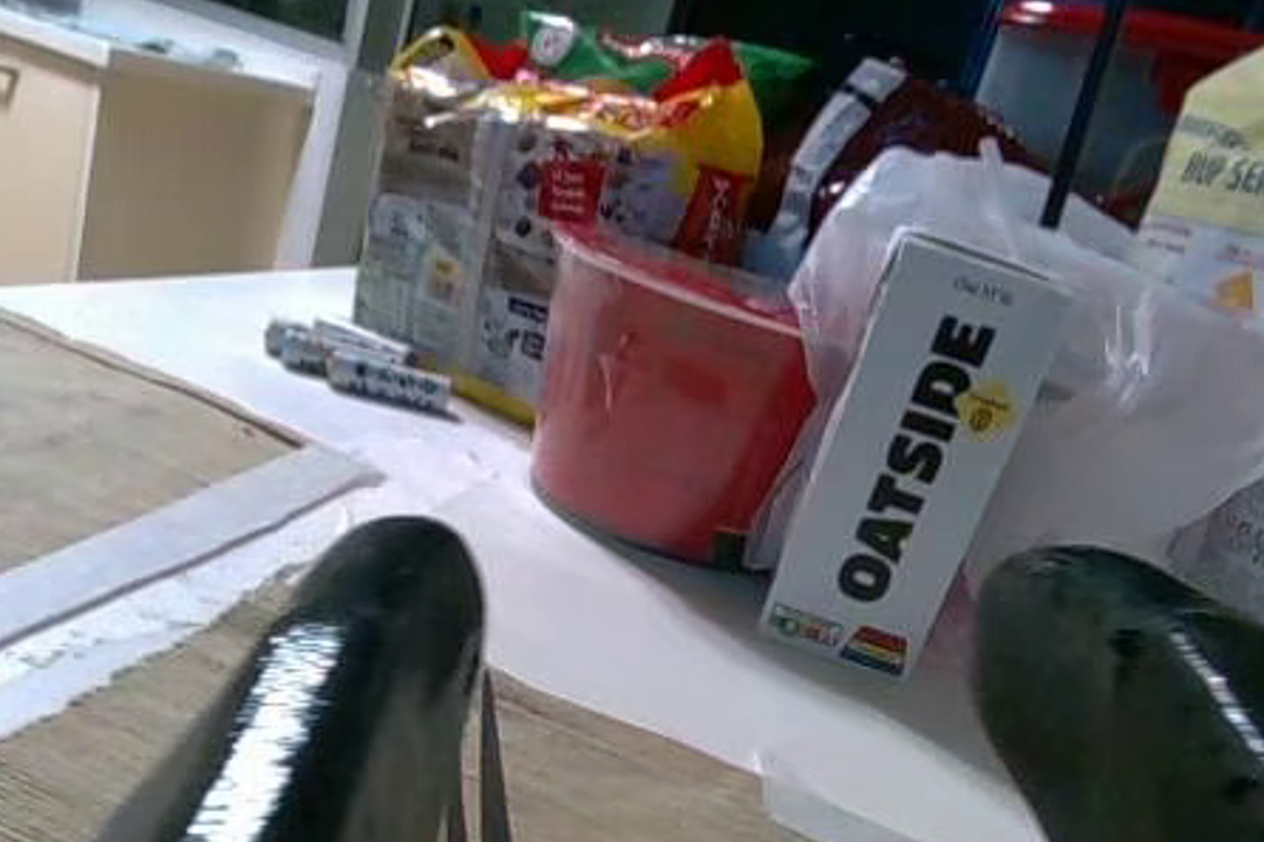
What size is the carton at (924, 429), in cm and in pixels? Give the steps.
Actual size ≈ 11.6 cm
Endpoints: (839, 658), (989, 257)
Apparent size = √((989 - 839)² + (658 - 257)²) = 428 px
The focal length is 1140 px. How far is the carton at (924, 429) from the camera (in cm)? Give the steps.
Distance from the camera = focal length · actual size / apparent size = 1140 · 11.6 / 428 = 30.9 cm
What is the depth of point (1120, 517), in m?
0.301
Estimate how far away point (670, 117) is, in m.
0.426
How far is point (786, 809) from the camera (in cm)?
24.0
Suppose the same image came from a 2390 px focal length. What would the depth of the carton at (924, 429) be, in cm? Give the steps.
Distance from the camera = focal length · actual size / apparent size = 2390 · 11.6 / 428 = 64.8 cm
